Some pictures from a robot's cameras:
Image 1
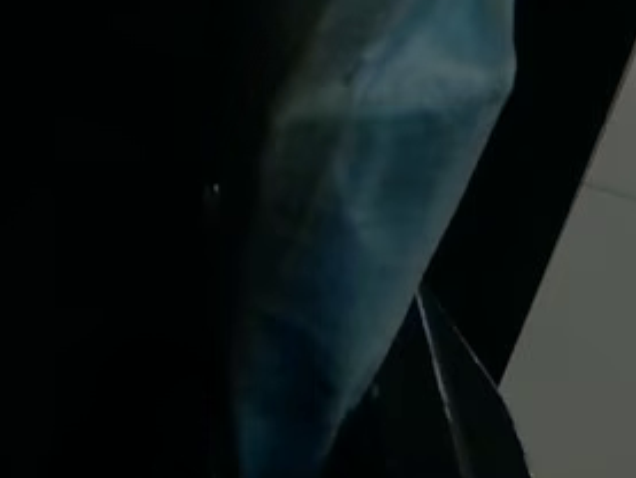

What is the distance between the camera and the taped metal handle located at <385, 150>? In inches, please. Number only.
2.3
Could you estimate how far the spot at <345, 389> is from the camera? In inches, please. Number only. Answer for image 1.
2.7
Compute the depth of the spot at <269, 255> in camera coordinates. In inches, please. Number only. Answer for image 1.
2.4
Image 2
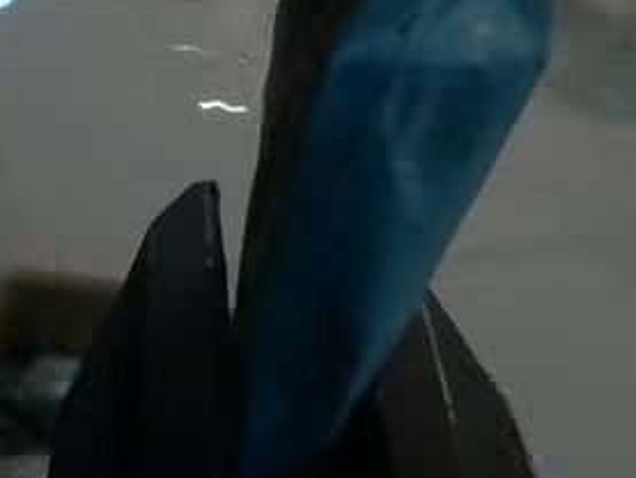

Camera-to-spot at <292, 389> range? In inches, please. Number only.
2.7
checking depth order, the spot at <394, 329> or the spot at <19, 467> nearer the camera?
spot at <394, 329>
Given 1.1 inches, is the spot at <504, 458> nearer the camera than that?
no
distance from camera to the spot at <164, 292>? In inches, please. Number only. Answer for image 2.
3.1
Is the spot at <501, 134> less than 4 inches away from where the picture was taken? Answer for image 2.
yes
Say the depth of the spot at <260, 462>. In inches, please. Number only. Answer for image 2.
2.8
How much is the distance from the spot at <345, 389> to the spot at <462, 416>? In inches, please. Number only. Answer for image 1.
0.4
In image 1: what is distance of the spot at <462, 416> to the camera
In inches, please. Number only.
2.9
